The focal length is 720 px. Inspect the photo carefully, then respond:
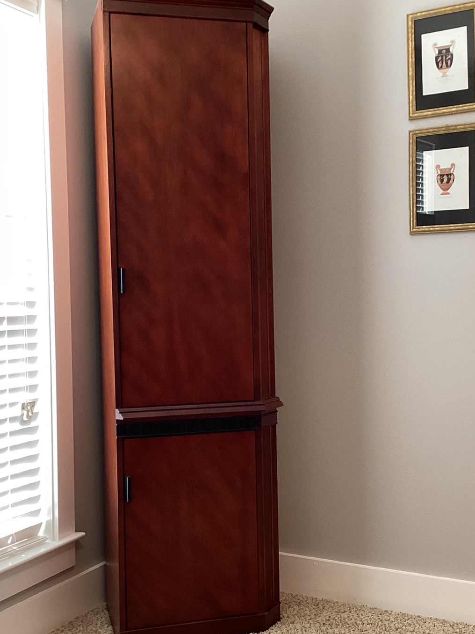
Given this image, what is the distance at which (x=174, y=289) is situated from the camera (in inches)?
88.6

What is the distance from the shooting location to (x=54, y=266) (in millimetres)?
2345

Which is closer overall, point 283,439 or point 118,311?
point 118,311

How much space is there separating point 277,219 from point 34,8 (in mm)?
1080

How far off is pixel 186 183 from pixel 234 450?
865 mm

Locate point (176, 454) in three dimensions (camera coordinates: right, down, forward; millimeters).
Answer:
(-191, 433, 2249)

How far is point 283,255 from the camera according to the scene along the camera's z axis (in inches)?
105

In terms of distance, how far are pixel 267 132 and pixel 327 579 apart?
160cm

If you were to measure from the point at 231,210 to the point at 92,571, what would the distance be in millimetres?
1358

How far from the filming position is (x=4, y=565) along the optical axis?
2.16 metres

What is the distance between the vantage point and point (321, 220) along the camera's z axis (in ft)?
8.53

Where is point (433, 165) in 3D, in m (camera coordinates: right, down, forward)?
(0.65, -0.51, 2.40)

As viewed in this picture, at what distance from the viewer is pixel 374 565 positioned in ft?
8.35

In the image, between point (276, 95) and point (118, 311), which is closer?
point (118, 311)

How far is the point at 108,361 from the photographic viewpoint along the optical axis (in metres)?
2.32

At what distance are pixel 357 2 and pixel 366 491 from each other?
67.7 inches

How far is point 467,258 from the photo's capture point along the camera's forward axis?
2.37 metres

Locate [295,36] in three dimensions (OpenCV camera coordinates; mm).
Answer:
(210, -1022, 2618)

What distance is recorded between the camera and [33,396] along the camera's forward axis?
2.32 m

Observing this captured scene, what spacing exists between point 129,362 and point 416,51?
1.41m
